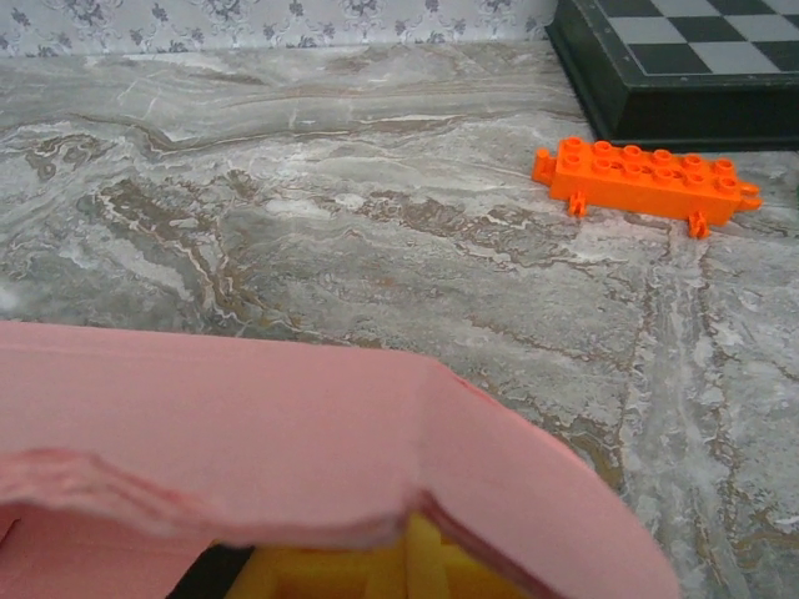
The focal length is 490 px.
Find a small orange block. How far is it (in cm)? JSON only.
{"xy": [689, 187], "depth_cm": 25.5}
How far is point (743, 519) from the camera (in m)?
0.174
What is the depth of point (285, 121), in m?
0.333
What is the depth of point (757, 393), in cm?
20.4
